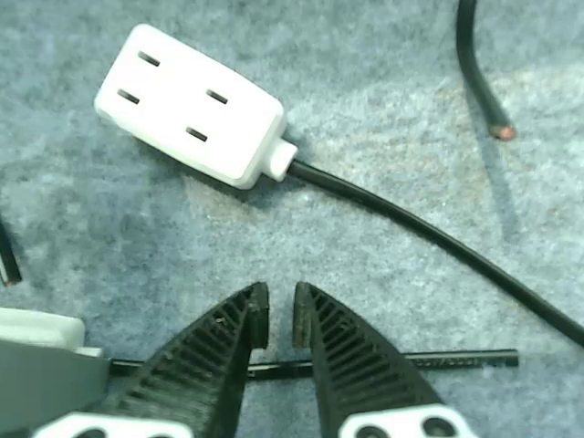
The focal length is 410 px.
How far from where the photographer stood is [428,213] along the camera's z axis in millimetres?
128

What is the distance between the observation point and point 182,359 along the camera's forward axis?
8.9 centimetres

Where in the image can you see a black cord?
[429, 233]

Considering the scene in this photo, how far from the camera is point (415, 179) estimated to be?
0.424 feet

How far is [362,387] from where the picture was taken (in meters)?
0.086

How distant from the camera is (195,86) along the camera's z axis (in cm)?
11.5

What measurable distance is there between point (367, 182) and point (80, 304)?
103 mm

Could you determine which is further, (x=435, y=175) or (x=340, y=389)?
(x=435, y=175)

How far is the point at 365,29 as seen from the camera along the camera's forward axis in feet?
0.434

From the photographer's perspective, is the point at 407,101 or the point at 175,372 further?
the point at 407,101

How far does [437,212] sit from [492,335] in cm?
4.1

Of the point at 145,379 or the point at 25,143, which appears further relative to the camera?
the point at 25,143

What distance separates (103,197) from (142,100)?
0.134 feet

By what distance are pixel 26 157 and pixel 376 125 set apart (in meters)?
0.119

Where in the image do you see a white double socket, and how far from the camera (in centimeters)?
[192, 104], 11.5 centimeters

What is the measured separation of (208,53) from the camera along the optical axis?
5.37 inches

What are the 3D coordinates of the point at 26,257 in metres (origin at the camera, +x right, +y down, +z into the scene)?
(-0.094, 0.013, 0.141)

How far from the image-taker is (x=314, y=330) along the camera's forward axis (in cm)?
10.4

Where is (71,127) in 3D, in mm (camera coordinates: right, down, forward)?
(-78, -31, 140)
